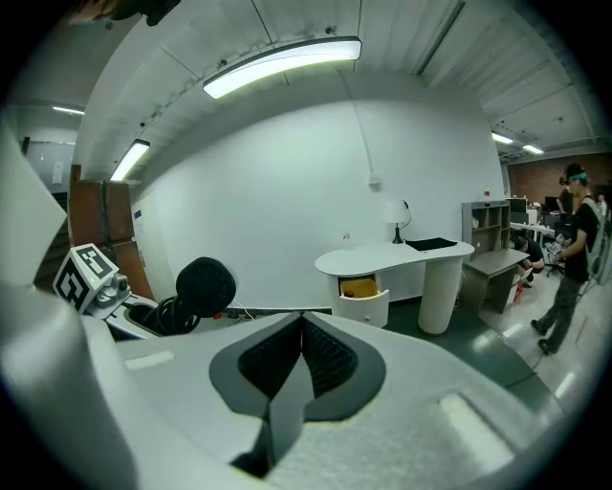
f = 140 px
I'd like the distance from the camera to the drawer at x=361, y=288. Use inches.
Around 36.7 inches.
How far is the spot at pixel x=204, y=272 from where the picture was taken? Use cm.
The camera is 14.2 centimetres from the spot at pixel x=204, y=272.
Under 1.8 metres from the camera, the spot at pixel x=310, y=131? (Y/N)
Y.
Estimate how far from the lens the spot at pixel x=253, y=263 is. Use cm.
It's roughly 151.5 centimetres from the lens.
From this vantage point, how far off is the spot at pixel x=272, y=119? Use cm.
Estimated at 117.6 centimetres.
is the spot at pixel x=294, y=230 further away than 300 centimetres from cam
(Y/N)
N.
